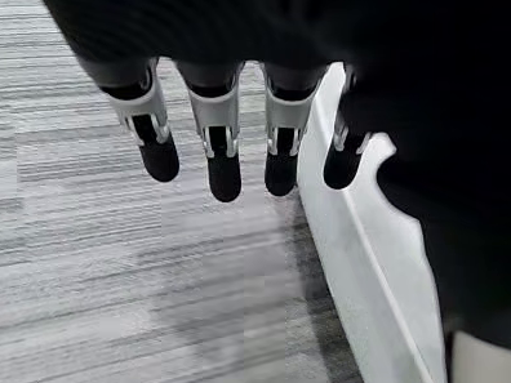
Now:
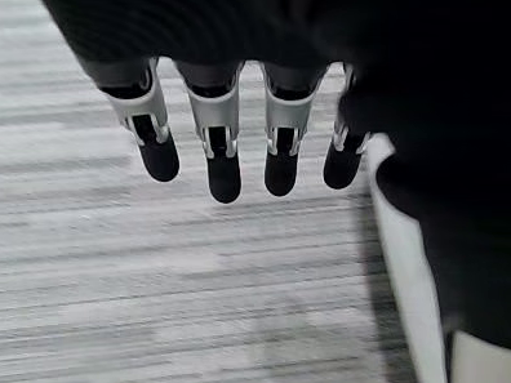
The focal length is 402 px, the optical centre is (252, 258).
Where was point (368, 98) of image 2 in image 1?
on the gripper
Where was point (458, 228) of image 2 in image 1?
on the gripper
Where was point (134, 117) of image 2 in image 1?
on the gripper
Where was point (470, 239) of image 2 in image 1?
on the gripper
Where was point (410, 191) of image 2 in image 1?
on the gripper
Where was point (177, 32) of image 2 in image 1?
on the gripper
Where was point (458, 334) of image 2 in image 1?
on the gripper
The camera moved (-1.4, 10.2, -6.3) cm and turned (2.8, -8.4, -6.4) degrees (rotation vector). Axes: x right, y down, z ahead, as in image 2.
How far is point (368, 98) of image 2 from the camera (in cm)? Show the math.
In image 1: it moves with the camera, so can't triangulate
Depth ≈ 6.4 cm
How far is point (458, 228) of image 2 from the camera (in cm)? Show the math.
In image 1: it moves with the camera, so can't triangulate
Depth ≈ 6.5 cm
